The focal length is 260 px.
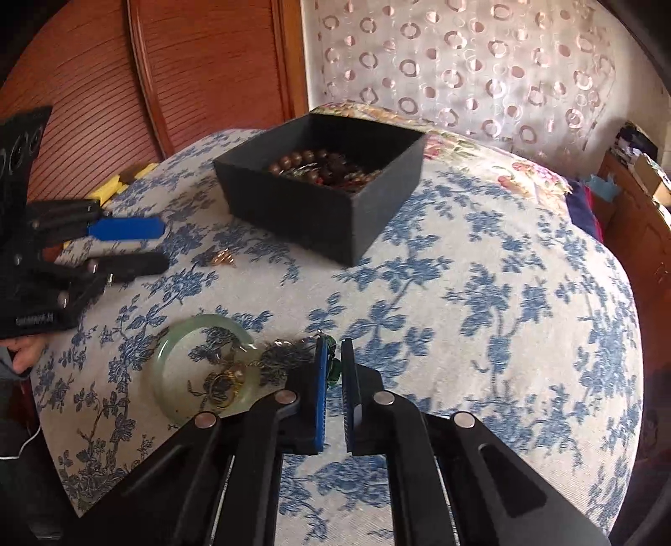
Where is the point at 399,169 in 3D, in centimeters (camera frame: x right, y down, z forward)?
(4.4, -7.7, 15.8)

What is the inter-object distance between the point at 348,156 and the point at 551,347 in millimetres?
244

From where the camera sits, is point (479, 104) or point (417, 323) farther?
point (479, 104)

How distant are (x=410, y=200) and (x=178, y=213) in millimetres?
232

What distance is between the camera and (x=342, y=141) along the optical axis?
23.1cm

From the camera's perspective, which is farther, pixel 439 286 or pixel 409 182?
pixel 409 182

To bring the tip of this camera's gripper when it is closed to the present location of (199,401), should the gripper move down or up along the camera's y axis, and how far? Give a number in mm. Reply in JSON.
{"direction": "down", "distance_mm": 29}

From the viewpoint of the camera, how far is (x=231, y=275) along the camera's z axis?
0.172m

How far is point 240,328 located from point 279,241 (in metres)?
0.076

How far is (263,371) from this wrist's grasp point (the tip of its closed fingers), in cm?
4.1

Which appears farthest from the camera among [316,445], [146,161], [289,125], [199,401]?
[146,161]

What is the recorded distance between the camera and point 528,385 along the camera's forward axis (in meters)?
0.111

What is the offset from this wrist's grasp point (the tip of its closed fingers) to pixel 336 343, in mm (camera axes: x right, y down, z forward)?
(0, -5, 6)

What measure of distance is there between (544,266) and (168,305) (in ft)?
0.973

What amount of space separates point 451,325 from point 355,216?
0.084m

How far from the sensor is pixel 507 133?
1314 millimetres

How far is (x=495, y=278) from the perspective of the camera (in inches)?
6.24

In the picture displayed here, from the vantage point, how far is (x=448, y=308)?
0.482ft

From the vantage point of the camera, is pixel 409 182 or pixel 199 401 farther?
pixel 409 182

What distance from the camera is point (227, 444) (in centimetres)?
6.3

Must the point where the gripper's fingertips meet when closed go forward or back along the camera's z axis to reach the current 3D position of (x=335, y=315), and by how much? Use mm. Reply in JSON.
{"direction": "forward", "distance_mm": 20}

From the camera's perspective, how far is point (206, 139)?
0.373m

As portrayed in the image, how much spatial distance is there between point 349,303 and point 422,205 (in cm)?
11.9

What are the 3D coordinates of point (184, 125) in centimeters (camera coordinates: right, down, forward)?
(-55.4, -58.5, 70.3)

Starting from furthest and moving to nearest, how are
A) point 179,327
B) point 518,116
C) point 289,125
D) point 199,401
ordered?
point 518,116 → point 289,125 → point 179,327 → point 199,401

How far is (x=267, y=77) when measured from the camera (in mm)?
906

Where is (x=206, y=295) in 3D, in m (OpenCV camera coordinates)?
(-0.088, 0.008, 0.162)
